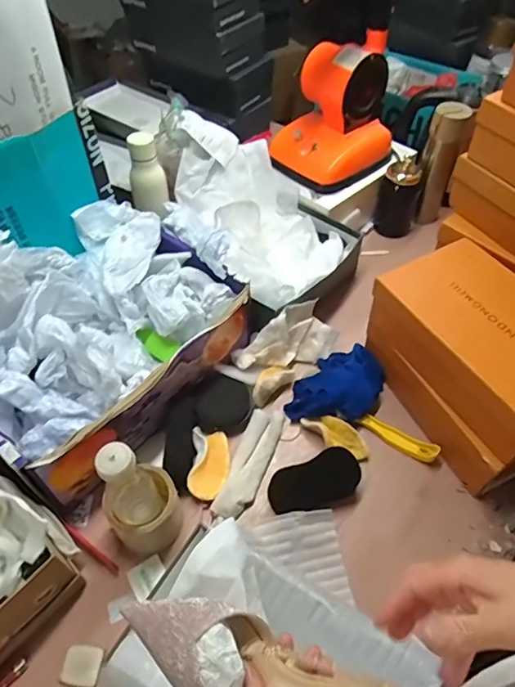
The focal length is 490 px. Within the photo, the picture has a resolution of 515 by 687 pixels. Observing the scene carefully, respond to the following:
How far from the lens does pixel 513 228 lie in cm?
69.0

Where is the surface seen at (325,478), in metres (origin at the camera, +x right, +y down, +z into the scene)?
(0.093, 0.183, 0.662)

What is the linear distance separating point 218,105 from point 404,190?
0.49 meters

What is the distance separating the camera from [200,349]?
0.69 meters

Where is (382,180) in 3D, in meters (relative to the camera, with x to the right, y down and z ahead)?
(0.242, -0.315, 0.944)

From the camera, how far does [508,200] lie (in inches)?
26.98

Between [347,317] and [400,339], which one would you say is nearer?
[400,339]

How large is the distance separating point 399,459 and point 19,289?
1.912 feet

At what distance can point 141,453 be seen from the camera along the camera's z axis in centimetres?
71.1

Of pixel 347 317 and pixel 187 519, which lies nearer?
pixel 187 519

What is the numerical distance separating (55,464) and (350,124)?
74.9cm

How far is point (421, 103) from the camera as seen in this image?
0.94 metres

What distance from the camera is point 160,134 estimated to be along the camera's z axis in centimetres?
89.8

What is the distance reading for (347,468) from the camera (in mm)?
666

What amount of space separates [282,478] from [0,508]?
344 millimetres

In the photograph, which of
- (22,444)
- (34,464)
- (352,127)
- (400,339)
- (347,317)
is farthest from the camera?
(347,317)

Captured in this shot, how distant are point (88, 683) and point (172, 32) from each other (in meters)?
1.18

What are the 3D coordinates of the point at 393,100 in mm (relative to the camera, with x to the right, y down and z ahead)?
(302, -539, 1082)

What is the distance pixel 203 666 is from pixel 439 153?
2.929 ft

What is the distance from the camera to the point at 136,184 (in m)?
0.88

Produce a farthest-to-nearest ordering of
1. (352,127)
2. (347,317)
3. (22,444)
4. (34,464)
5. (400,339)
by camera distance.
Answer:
(347,317) > (352,127) > (400,339) > (22,444) > (34,464)

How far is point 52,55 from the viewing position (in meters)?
0.61

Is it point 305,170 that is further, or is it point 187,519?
point 305,170
